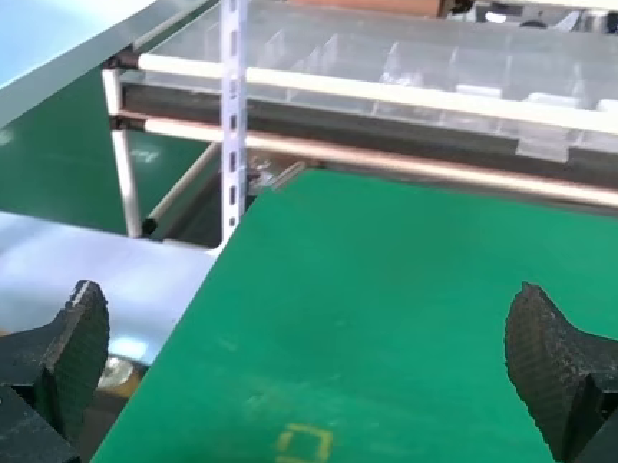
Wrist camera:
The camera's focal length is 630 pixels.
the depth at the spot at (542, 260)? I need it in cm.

69.9 cm

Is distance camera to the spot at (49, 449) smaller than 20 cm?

Yes

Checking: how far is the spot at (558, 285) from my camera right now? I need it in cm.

66.3 cm

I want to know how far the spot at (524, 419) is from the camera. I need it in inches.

20.3 in

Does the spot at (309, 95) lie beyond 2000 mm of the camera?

No

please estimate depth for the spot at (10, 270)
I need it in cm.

80.9 cm

